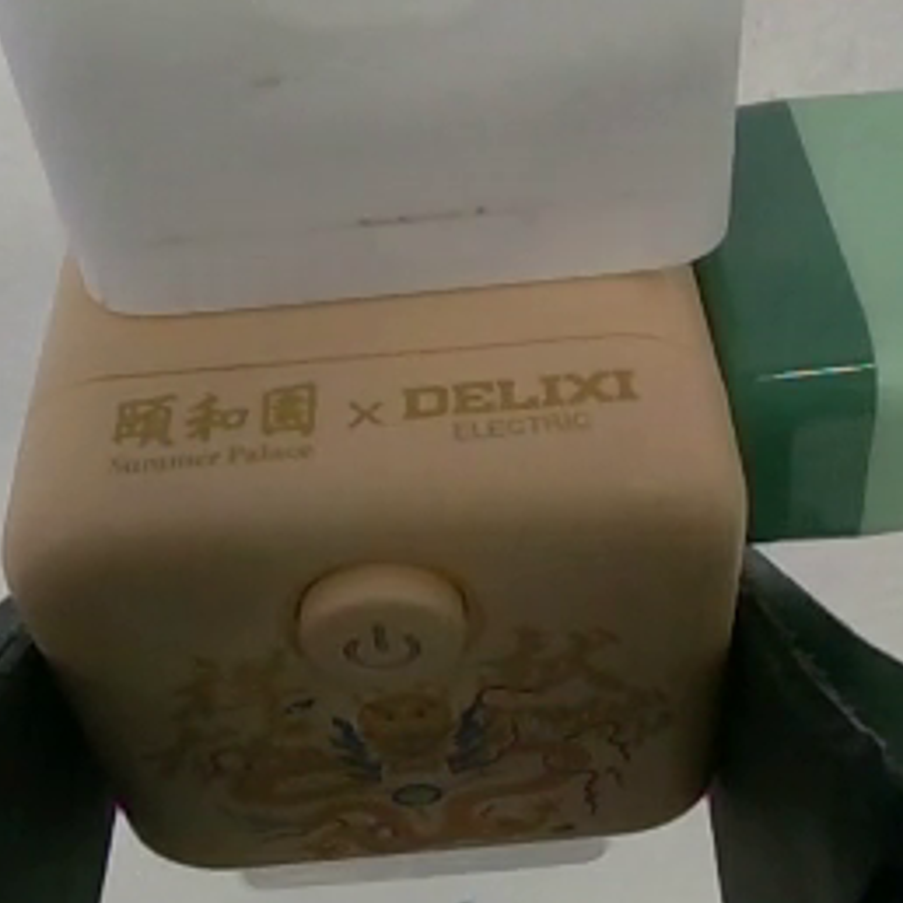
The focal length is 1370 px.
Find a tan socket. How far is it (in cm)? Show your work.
Position in the image: (379, 572)
Opposite edges: (8, 568), (736, 568)
Span in pixels = 736 - 8 = 728 px
Actual span ≈ 5.4 cm
Distance = focal length · actual span / span in pixels = 1370 · 5.4 / 728 = 10.2 cm
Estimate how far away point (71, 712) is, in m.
0.11
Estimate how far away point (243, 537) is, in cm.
9.8
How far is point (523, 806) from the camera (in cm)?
12.0
